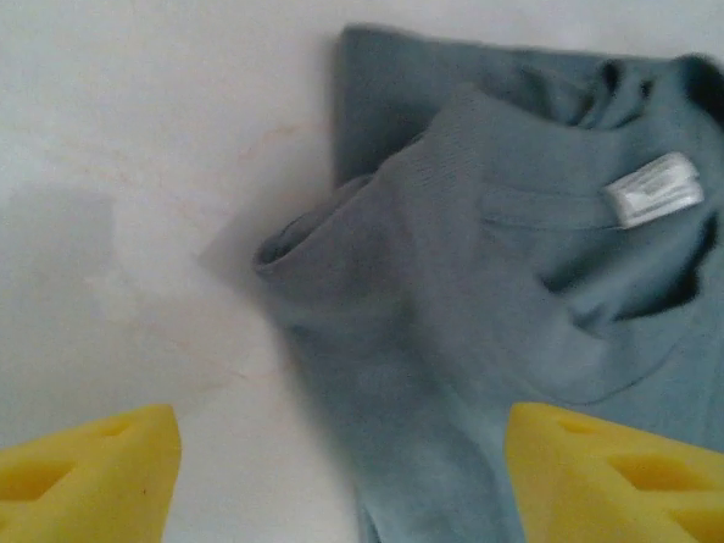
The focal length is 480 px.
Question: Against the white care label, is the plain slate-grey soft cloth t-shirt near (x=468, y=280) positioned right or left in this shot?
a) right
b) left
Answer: b

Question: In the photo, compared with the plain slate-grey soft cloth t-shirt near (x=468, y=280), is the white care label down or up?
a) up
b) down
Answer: a

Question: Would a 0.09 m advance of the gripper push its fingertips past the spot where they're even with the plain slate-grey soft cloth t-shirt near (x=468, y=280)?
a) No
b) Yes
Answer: b

